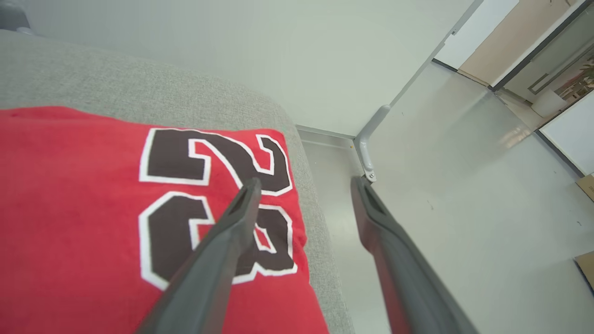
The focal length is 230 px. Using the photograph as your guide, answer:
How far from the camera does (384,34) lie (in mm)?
592

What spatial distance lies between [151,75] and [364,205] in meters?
0.266

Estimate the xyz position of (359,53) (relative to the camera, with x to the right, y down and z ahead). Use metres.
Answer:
(0.174, -0.314, 0.627)

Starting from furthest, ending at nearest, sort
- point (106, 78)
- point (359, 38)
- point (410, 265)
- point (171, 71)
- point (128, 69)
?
point (359, 38), point (171, 71), point (128, 69), point (106, 78), point (410, 265)

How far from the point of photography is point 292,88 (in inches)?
26.85

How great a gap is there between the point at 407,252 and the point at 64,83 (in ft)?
0.931

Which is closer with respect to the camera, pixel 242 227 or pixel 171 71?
pixel 242 227

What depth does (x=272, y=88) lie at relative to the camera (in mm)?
670

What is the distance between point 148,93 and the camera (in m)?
0.225

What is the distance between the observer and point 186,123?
0.222 metres

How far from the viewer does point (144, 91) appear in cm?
22.4

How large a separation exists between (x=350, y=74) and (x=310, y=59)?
0.137 m

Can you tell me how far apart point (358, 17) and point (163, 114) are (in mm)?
537

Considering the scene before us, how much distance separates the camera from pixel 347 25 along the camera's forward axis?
56.1cm

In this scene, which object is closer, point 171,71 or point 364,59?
point 171,71

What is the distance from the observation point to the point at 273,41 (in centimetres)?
56.1

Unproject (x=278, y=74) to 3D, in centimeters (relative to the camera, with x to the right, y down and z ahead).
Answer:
(-4.9, -25.8, 63.6)
